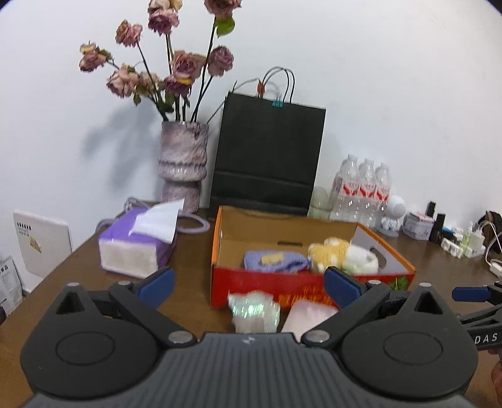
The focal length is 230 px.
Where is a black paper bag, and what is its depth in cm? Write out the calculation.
Pixel: (267, 160)
Opposite edges: (216, 153), (316, 168)
Apparent span = sqrt((316 - 216)^2 + (168 - 153)^2) = 101 px
Actual span ≈ 24.9 cm
Distance = focal length * actual span / apparent span = 230 * 24.9 / 101 = 56.7 cm
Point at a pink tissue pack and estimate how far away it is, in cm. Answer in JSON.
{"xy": [309, 317], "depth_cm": 24.2}
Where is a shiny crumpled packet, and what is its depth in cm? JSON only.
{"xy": [254, 309], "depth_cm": 23.3}
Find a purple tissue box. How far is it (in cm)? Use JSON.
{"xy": [138, 242], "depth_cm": 30.1}
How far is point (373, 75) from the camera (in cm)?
58.6
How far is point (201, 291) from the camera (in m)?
0.323
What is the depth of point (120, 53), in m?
0.538
